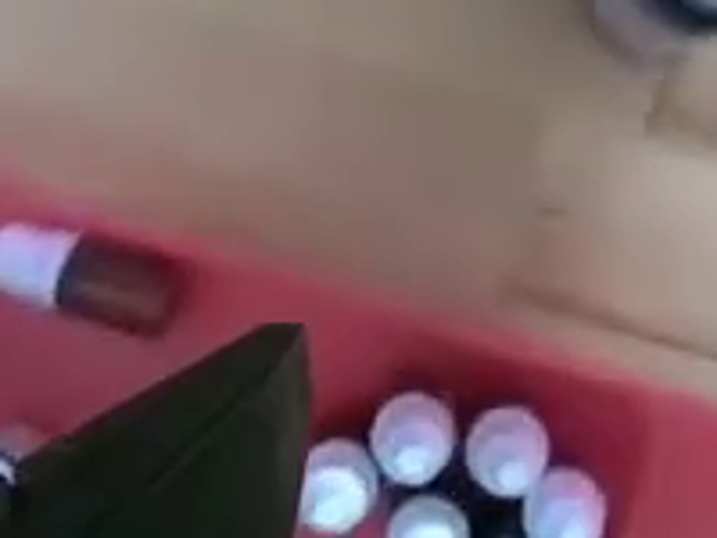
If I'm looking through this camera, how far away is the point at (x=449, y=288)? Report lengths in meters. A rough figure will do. about 0.29 m
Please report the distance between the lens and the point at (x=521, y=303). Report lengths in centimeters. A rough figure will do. about 28 cm
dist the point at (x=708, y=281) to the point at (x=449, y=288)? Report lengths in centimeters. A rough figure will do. about 6 cm
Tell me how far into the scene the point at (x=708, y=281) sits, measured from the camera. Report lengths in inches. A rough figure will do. about 11 in
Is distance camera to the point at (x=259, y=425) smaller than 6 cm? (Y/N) N
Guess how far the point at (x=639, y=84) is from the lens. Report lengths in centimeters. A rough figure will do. about 28 cm
